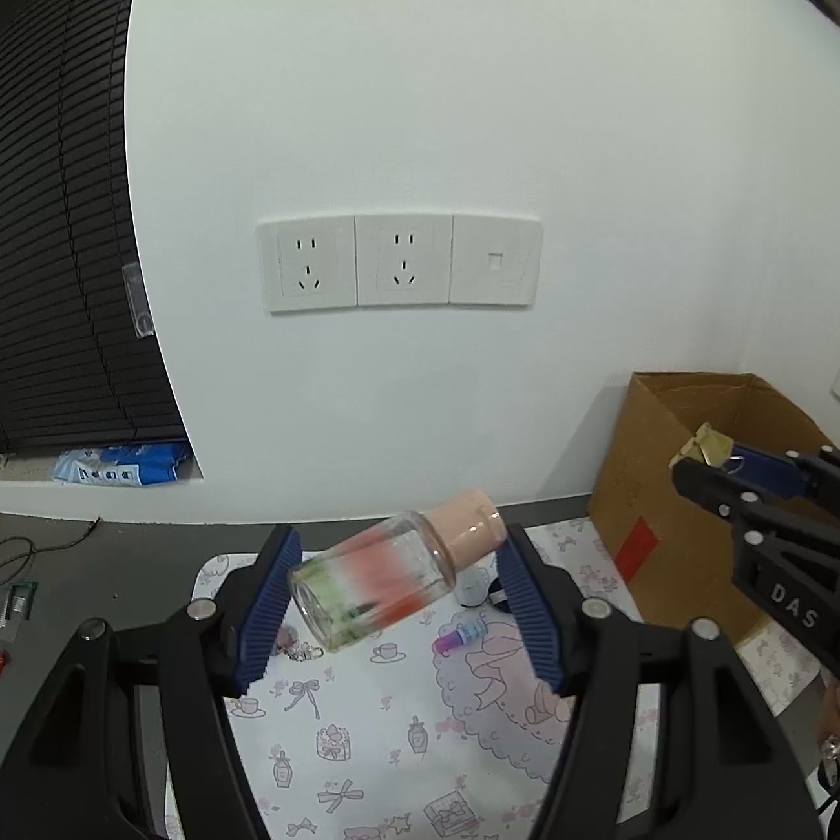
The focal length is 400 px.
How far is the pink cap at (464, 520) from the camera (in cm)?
11.2
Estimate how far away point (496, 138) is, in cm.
27.1
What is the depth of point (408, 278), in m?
0.341
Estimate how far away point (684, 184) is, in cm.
28.8
